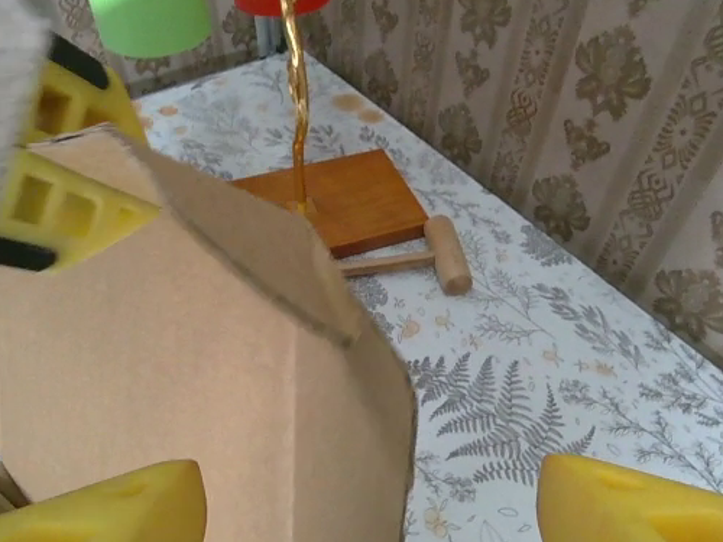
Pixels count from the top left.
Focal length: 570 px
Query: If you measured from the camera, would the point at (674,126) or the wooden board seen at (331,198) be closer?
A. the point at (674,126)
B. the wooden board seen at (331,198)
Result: A
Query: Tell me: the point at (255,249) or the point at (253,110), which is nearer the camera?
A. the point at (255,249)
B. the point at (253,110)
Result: A
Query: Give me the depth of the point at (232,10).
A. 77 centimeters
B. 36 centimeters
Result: A
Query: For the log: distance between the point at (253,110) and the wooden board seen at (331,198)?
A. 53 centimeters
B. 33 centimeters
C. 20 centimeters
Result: C
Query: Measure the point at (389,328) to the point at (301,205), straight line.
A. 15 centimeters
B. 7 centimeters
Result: A
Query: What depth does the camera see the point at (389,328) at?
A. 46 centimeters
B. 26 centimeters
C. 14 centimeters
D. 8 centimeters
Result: A
